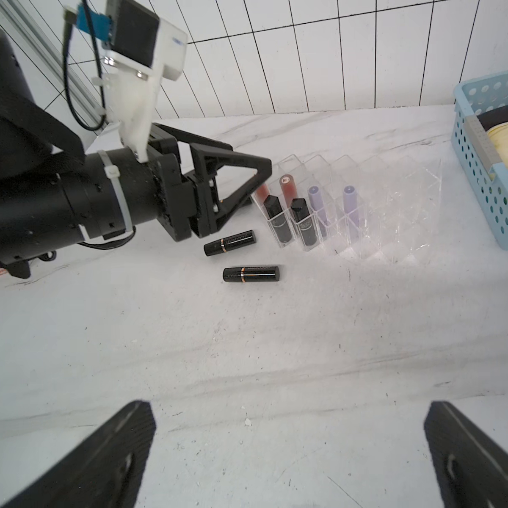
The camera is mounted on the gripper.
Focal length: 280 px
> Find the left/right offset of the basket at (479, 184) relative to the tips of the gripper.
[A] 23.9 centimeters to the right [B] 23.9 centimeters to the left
[A]
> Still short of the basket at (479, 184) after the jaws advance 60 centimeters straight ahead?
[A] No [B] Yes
[A]
